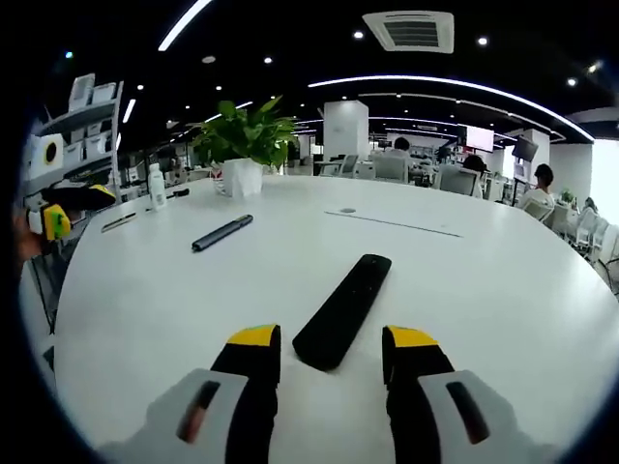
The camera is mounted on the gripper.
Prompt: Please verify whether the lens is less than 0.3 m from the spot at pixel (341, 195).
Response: no

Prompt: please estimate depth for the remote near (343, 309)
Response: 0.160 m

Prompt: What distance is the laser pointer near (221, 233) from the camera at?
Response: 0.312 m

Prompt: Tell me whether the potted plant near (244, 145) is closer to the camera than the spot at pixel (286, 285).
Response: no

